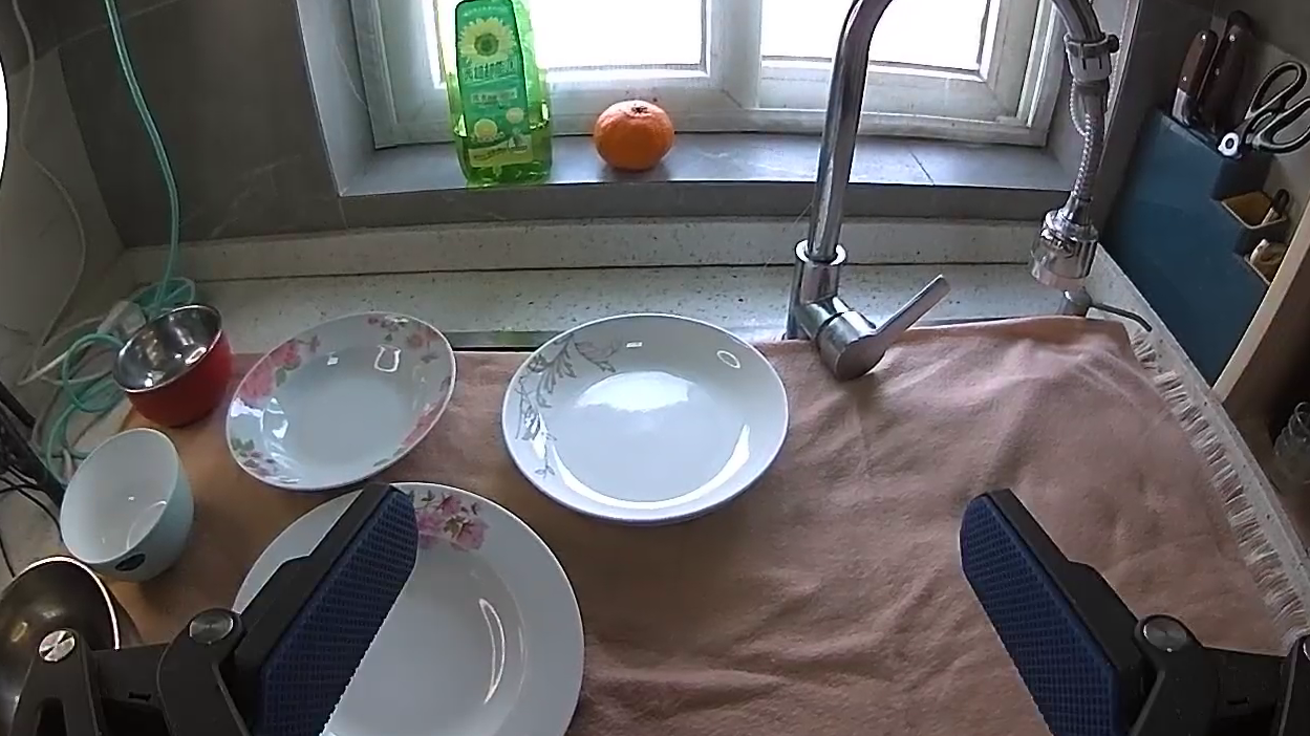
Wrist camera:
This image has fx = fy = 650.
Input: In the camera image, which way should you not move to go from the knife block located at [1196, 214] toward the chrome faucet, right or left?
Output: Right.
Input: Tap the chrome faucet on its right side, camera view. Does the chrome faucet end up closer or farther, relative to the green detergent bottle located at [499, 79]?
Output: Closer.
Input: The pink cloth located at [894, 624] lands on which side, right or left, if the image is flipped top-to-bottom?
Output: Right.
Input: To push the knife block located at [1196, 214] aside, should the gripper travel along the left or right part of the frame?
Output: Right.
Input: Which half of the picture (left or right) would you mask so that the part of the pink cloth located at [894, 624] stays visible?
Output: Left.
